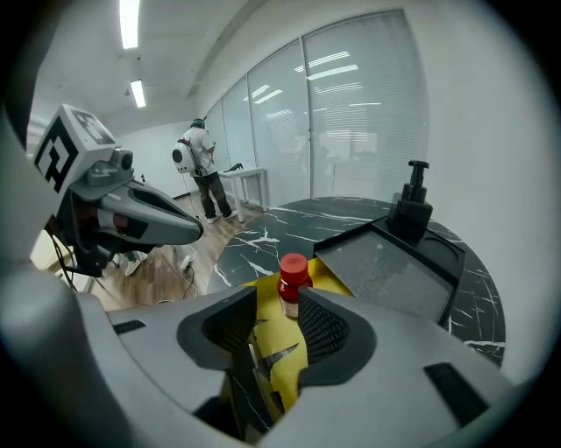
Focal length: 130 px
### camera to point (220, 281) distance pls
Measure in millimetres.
Around 244mm.

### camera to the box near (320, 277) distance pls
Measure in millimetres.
Around 222mm.

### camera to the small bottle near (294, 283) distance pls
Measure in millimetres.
Around 131mm.

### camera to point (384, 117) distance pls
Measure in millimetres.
Around 727mm.

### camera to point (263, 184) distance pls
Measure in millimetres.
Around 2185mm.

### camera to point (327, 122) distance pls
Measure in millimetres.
Around 1091mm.

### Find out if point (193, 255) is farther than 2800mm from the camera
No.

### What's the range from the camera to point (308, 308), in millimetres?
Looks like 88mm.

